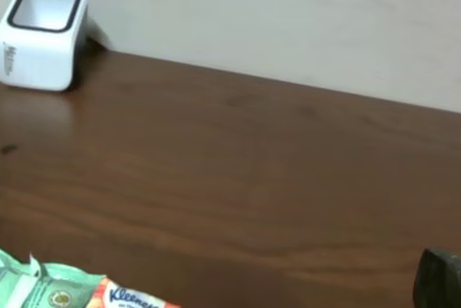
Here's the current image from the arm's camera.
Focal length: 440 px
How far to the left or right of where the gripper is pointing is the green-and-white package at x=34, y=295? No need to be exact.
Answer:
Left: 8 centimetres.
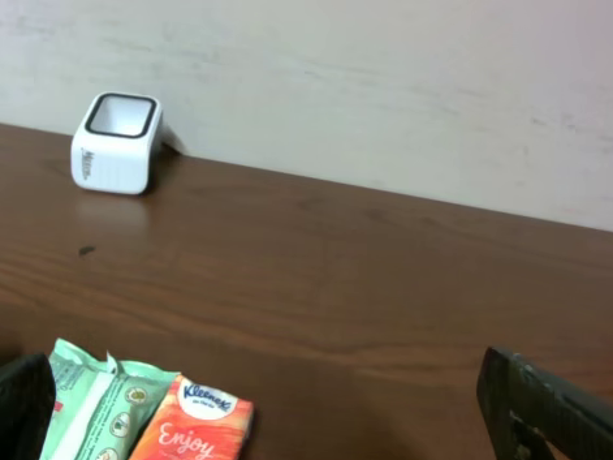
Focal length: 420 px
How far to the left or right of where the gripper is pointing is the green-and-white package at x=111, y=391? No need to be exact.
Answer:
Left: 8 centimetres.
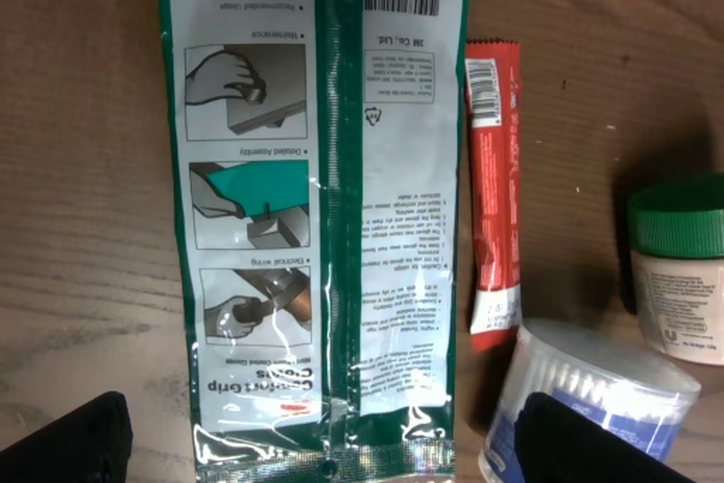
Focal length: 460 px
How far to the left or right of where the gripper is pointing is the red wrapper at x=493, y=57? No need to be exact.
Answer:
Right: 8 centimetres.
